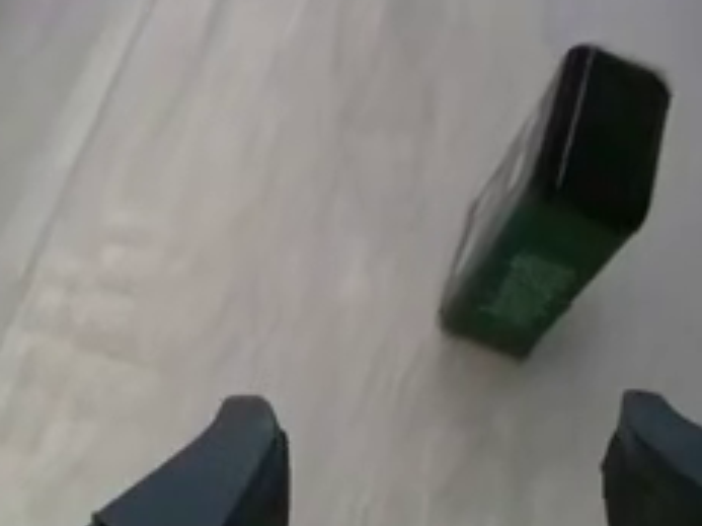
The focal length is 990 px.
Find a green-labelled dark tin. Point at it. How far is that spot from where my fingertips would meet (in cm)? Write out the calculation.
Where the fingertips would meet: pixel (442, 455), depth ≈ 11.0 cm
Green-labelled dark tin: pixel (557, 199), depth ≈ 25.2 cm
Forward = object depth - fingertip depth = 25.2 - 11.0 = 14.2 cm
Right of the fingertips ≈ 4.3 cm
Down from the fingertips ≈ -4.1 cm
Distance = sqrt(forward^2 + right^2 + down^2) = sqrt(14.2^2 + 4.3^2 + (-4.1)^2) = 15.4 cm
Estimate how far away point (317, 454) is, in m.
0.293
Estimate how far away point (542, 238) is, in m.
0.265
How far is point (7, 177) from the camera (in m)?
0.314
